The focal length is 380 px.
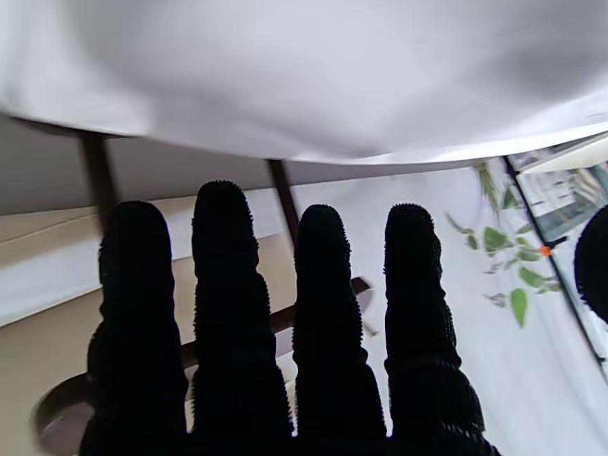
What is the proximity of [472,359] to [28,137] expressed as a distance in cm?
77.4

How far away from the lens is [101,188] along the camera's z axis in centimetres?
22.2

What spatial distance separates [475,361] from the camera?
2.435 feet

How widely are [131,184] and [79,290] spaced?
0.13 meters

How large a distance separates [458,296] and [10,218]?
0.75 meters

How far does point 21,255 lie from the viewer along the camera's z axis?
1.235 feet

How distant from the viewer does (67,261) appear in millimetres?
399

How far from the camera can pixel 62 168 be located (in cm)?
30.2

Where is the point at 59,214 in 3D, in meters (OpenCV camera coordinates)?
(-0.247, -0.014, 0.383)

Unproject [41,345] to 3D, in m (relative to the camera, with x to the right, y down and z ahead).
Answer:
(-0.262, 0.117, 0.380)

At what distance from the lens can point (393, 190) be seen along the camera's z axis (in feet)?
2.59

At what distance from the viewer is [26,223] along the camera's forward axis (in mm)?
371

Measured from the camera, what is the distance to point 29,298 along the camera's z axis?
1.234 feet

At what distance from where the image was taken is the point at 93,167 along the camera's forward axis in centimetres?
22.3

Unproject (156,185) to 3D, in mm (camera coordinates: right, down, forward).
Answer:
(-157, -45, 404)
